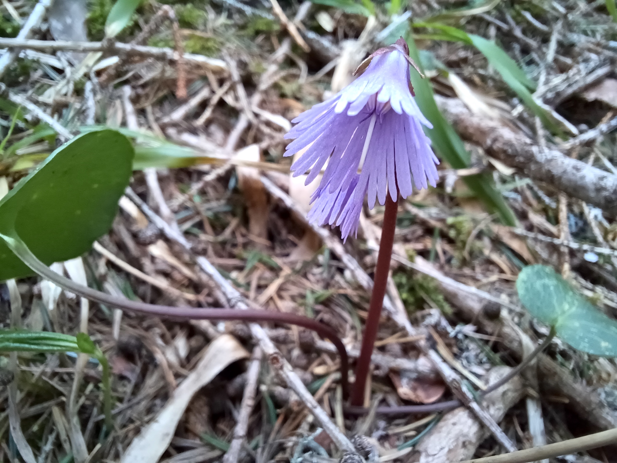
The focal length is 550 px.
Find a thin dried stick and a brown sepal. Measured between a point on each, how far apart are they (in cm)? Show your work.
Thin dried stick: at (398, 319), depth ≈ 8.3 cm
Brown sepal: at (387, 50), depth ≈ 5.4 cm
Gap in the image plane ≈ 3.2 cm
Depth gap = 8.3 - 5.4 = 2.9 cm
Distance = sqrt(gap in the image plane^2 + depth gap^2) = sqrt(3.2^2 + 2.9^2) = 4.3 cm
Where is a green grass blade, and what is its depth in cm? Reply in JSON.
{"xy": [455, 145], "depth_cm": 9.5}
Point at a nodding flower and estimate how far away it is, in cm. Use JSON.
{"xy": [364, 141], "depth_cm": 5.8}
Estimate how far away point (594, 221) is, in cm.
9.2
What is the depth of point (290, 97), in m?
0.112
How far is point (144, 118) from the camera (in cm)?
10.2
